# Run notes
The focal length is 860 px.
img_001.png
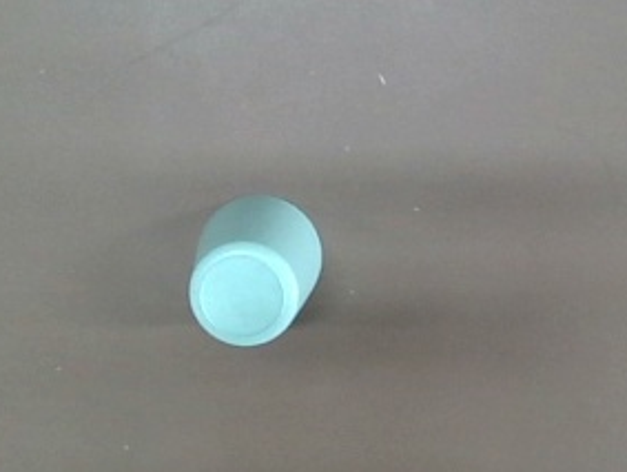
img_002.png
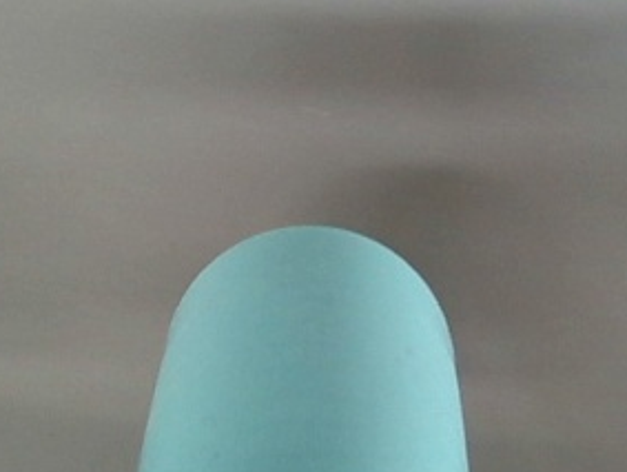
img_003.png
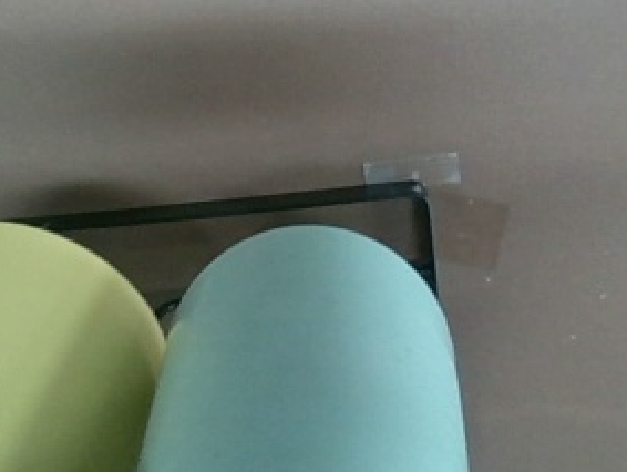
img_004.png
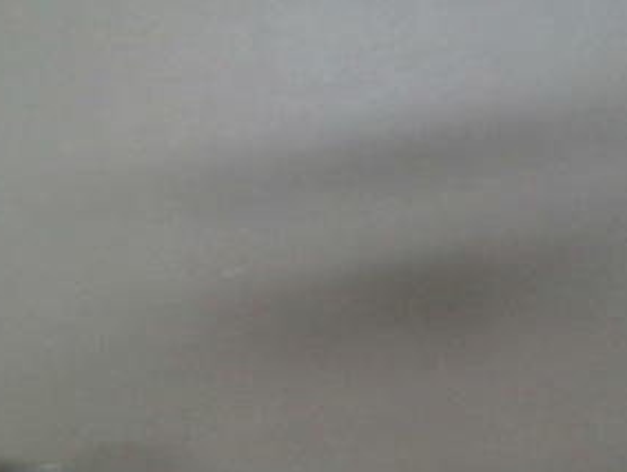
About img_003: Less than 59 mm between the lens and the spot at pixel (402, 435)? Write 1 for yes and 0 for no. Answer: 0
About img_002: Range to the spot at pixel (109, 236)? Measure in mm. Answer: ~352 mm
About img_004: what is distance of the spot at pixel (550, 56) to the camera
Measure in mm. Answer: ~458 mm
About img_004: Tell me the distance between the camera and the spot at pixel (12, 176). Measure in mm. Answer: ~505 mm
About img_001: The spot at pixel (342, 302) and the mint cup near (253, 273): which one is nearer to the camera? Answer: The mint cup near (253, 273)
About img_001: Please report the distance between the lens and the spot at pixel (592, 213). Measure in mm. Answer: ~511 mm
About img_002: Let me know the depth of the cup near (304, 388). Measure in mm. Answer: ~139 mm
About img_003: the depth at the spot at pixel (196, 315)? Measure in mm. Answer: ~172 mm
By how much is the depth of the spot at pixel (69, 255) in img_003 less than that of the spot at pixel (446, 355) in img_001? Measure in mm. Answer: 340 mm
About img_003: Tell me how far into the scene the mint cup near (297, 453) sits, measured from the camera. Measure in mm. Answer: ~128 mm
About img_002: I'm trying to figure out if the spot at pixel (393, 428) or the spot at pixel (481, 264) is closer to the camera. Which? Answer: The spot at pixel (393, 428)
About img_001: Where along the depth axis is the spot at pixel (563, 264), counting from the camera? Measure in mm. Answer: ~519 mm
